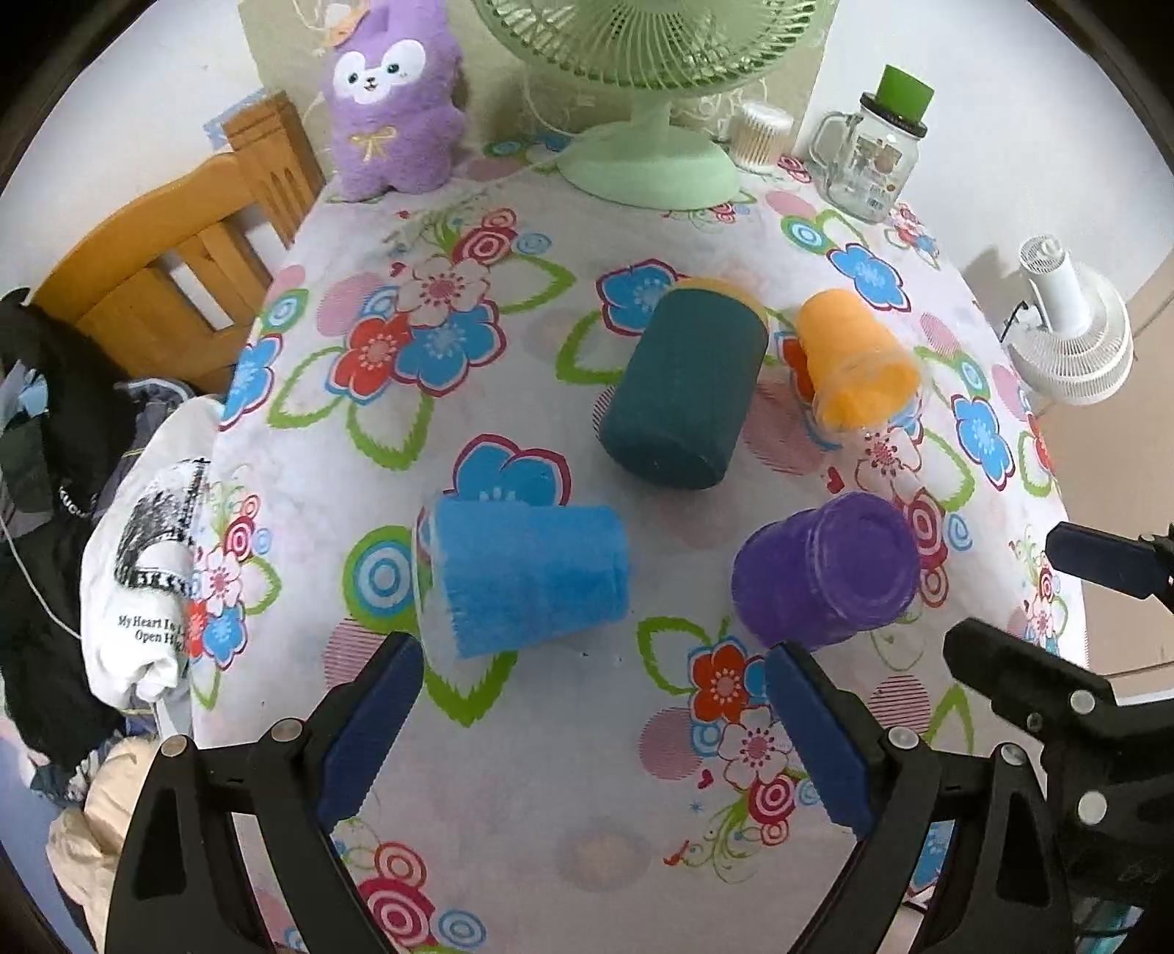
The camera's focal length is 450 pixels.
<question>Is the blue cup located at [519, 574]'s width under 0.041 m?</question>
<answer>Nope</answer>
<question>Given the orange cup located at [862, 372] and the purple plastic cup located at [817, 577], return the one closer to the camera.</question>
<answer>The purple plastic cup</answer>
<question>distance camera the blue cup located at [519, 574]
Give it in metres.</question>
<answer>Approximately 0.160 m</answer>
